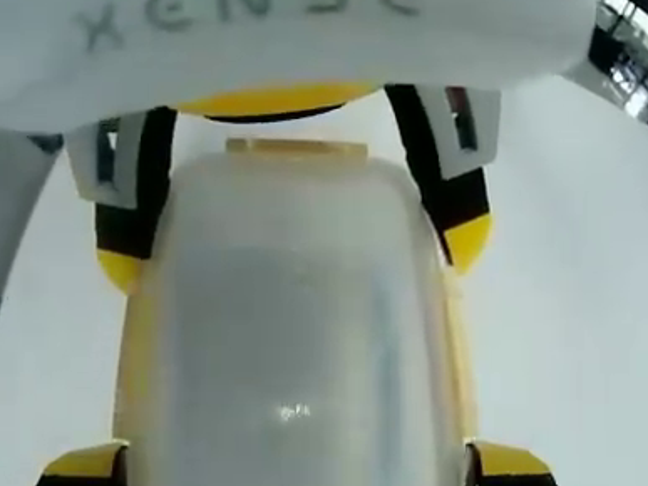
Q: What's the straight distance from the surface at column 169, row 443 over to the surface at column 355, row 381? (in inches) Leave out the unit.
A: 3.6
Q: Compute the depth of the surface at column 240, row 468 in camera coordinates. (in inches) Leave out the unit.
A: 5.1
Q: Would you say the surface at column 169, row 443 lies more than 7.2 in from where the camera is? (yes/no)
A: no
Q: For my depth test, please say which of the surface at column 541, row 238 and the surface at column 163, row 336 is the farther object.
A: surface at column 541, row 238
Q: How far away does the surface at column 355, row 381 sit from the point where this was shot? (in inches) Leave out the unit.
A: 6.1
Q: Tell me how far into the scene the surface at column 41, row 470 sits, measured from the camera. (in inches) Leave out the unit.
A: 4.6
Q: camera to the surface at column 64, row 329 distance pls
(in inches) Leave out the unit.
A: 6.3
